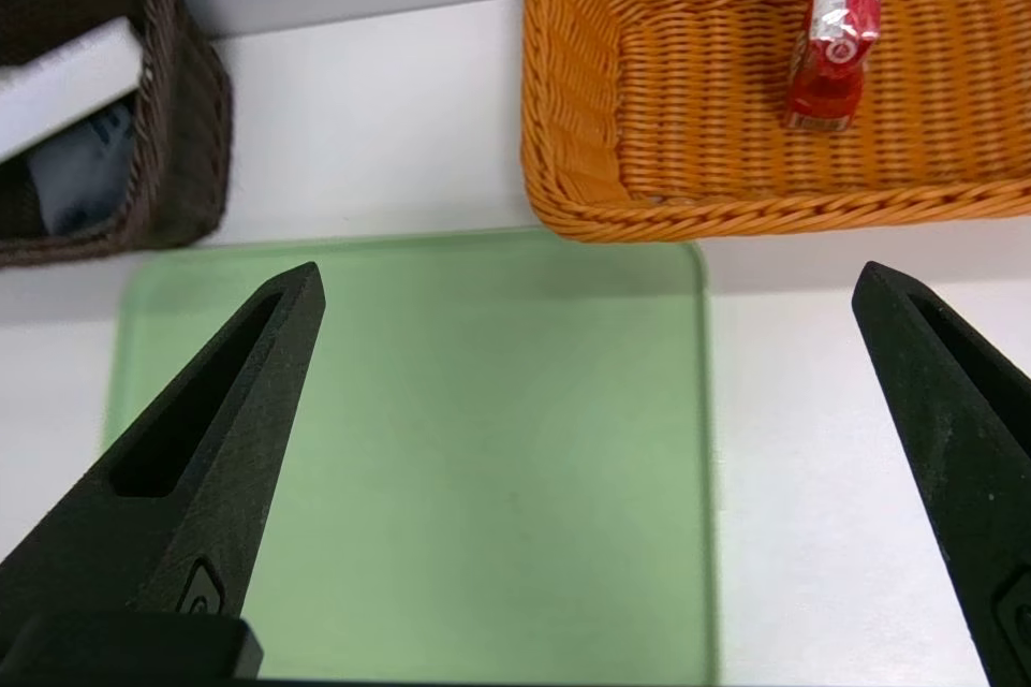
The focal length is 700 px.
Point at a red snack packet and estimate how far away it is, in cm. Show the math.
Pixel: (831, 32)
Opposite edges: (806, 29), (875, 43)
Apparent size = sqrt((875 - 806)^2 + (43 - 29)^2) = 70 px
True size ≈ 2.9 cm
Depth = focal length * true size / apparent size = 700 * 2.9 / 70 = 29.0 cm
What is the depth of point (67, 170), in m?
0.438
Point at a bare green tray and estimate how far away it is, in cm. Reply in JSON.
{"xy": [479, 440], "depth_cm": 39.8}
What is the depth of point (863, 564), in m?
0.341
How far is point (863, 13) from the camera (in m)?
0.292
